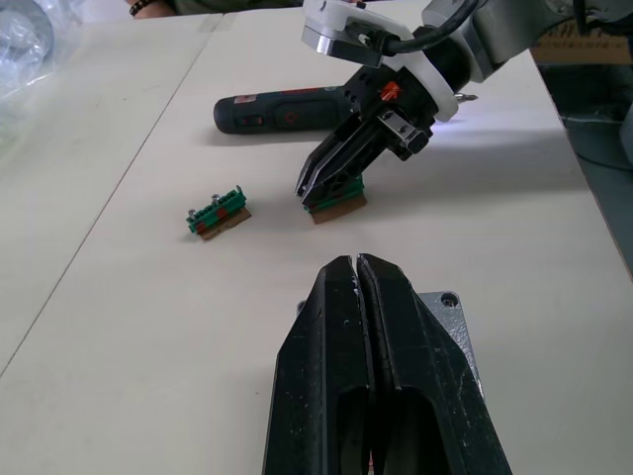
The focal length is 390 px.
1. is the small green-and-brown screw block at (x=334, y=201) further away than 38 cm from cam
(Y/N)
N.
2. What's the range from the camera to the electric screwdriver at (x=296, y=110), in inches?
Approx. 13.4 in.
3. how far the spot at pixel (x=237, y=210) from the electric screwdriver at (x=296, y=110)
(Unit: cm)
Approx. 10.4 cm.
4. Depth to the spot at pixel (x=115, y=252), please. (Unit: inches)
Approx. 12.2 in.
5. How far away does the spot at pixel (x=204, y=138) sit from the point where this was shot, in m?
Approx. 0.390 m.
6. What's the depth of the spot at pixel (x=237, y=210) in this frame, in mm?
Approx. 314 mm.
